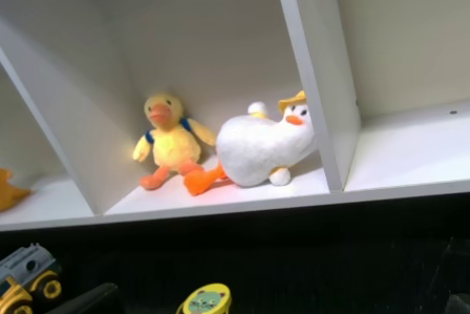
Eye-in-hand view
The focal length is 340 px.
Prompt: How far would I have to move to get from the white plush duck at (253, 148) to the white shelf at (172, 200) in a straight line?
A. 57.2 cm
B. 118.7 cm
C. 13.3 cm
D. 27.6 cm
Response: C.

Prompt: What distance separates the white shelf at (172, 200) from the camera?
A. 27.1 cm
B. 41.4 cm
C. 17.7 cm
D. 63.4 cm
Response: B.

